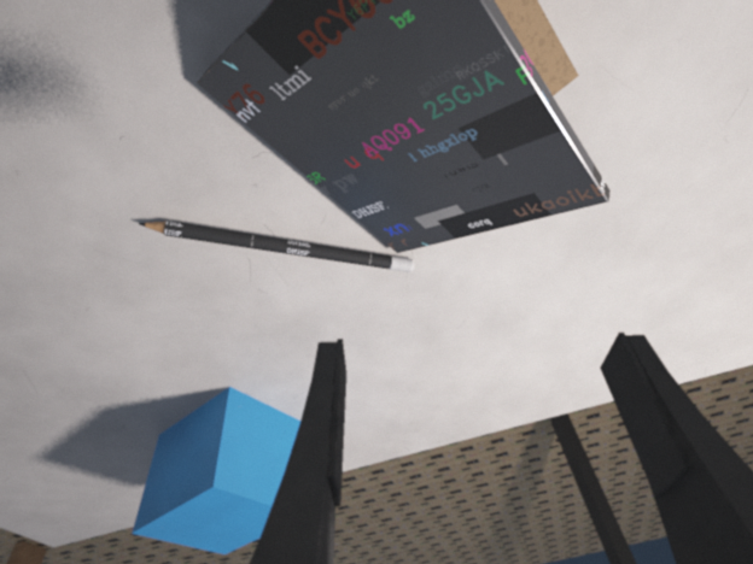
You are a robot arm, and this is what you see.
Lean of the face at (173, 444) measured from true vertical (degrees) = 0°
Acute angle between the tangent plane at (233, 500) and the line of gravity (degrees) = 89°
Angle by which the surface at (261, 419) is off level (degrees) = 90°
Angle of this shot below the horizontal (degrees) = 48°
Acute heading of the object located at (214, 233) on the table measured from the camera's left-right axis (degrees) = 15°
